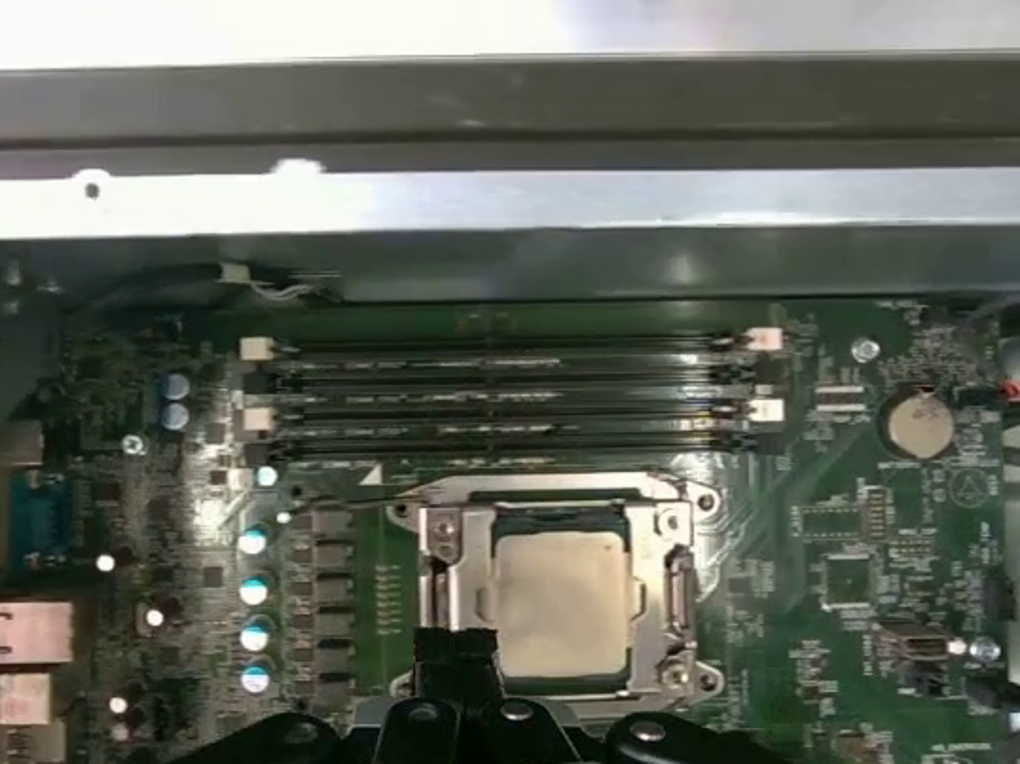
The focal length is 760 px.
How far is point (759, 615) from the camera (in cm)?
23.2
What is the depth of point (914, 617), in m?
0.233
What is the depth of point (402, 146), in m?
0.083
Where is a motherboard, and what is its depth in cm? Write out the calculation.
Location: (713, 510)
Endpoints: (16, 541), (1002, 560)
Apparent span = √((1002 - 16)² + (560 - 541)²) = 986 px
True span ≈ 30.2 cm
Distance from the camera = focal length × true span / apparent span = 760 × 30.2 / 986 = 23.3 cm
